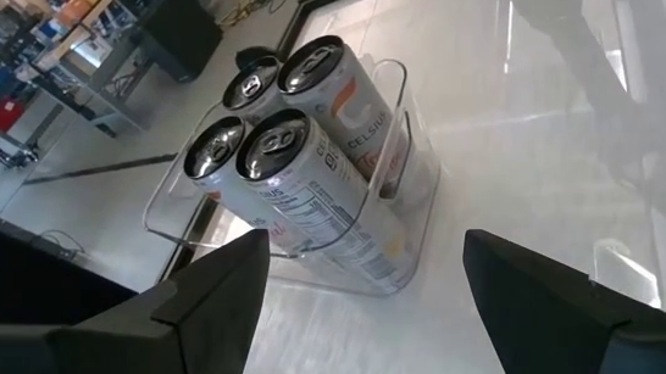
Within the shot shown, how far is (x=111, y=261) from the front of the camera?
257.4 centimetres

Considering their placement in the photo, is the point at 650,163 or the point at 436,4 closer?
the point at 650,163

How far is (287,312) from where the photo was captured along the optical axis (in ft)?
1.197

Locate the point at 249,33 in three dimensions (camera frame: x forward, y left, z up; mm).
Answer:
(3525, 750, 1382)

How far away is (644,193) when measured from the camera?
0.845 ft

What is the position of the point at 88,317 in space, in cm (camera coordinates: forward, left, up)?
(89.9, 55.5, -29.6)

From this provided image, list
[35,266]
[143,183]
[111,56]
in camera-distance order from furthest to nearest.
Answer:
[111,56]
[143,183]
[35,266]

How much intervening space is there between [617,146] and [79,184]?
168.38 inches

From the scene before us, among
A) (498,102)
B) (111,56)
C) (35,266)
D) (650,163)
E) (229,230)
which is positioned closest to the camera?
(650,163)

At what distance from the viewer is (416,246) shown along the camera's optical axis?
12.50 inches

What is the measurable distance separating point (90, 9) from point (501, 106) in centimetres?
383.4

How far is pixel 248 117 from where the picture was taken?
0.284 meters

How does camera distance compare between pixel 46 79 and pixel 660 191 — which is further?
pixel 46 79

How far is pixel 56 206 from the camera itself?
3707mm

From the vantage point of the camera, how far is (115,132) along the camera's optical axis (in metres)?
4.021

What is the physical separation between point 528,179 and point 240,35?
3.729 metres

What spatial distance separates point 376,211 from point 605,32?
0.279 meters

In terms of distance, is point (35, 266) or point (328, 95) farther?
point (35, 266)

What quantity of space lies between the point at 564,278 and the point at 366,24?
57.2cm

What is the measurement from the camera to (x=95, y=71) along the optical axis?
11.170 feet

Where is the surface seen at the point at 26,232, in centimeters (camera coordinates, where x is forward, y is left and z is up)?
(371.4, 288.6, -42.5)

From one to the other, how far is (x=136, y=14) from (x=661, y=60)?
4171 millimetres

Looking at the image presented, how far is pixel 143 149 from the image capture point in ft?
11.048
